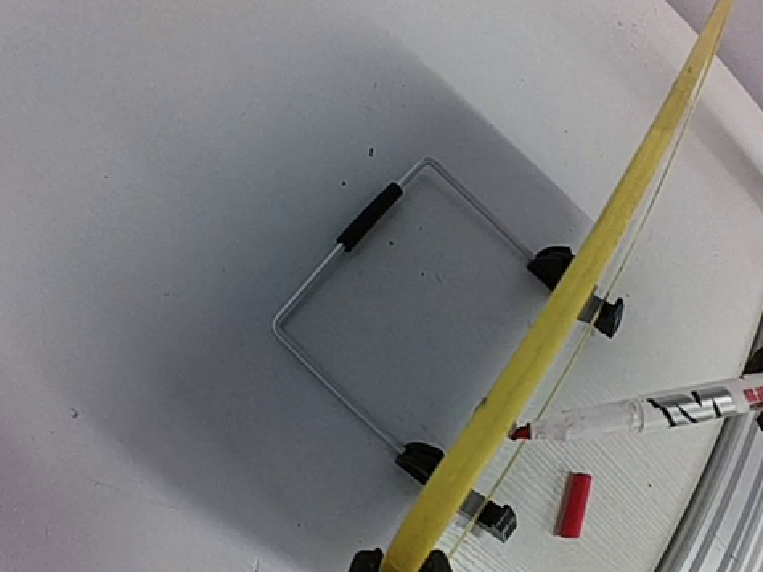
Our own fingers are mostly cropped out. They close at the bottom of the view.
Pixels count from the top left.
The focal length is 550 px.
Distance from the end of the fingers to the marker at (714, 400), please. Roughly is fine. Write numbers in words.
Nine centimetres
